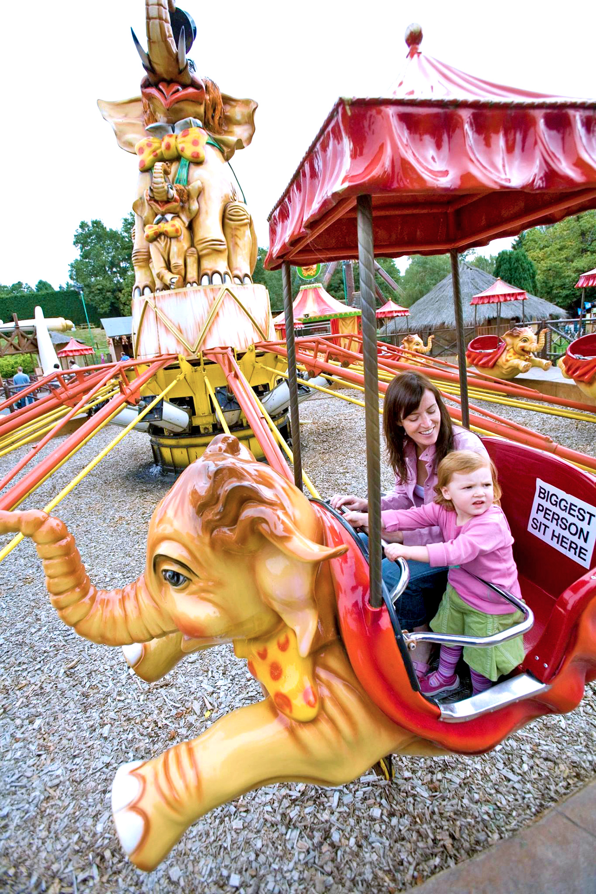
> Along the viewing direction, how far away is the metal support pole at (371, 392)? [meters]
About 1.65 m
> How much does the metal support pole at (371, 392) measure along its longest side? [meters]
About 1.20 m
